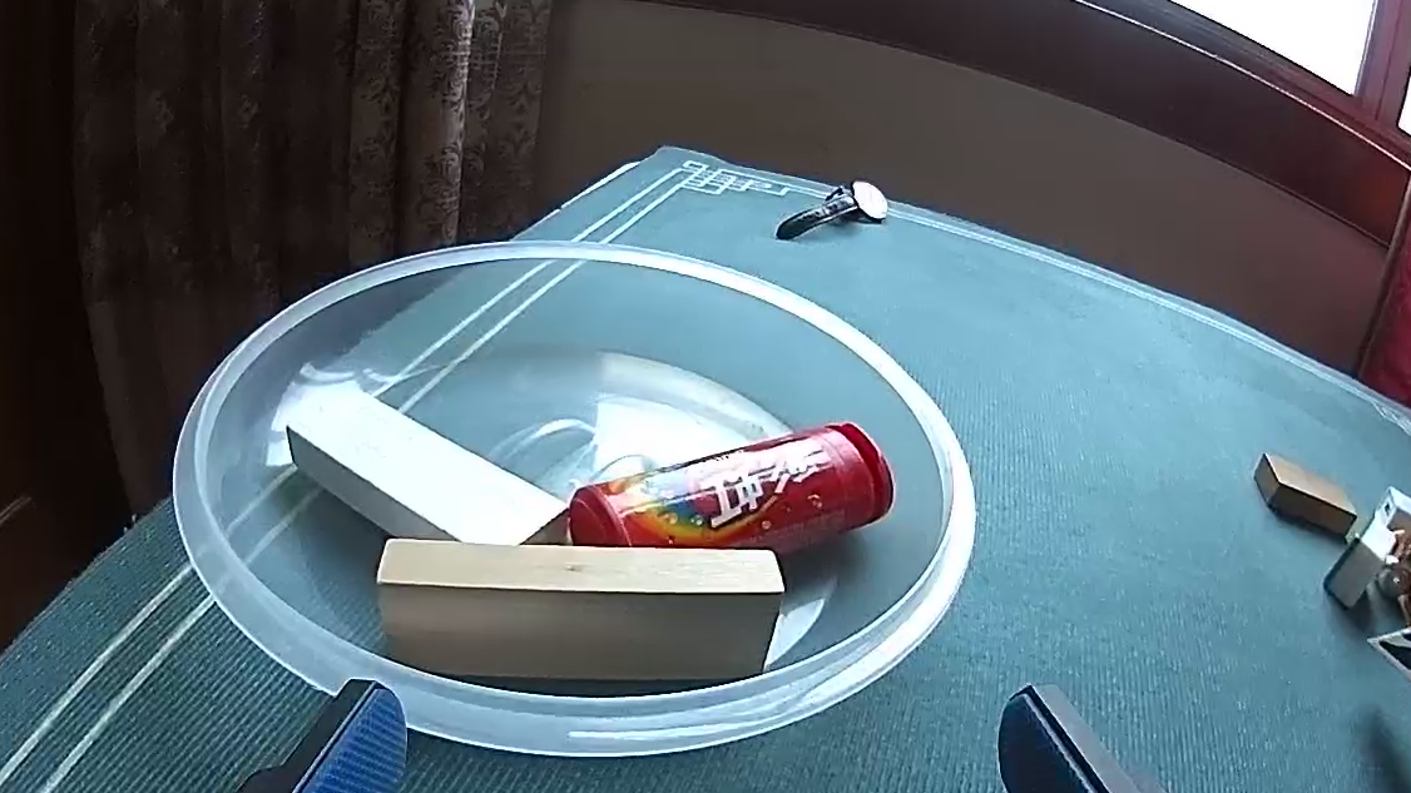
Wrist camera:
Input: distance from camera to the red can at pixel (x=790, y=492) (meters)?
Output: ~0.202 m
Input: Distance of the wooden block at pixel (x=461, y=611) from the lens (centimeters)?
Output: ~15.7 cm
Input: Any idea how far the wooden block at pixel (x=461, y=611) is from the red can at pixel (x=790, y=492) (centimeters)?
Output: ~9.0 cm
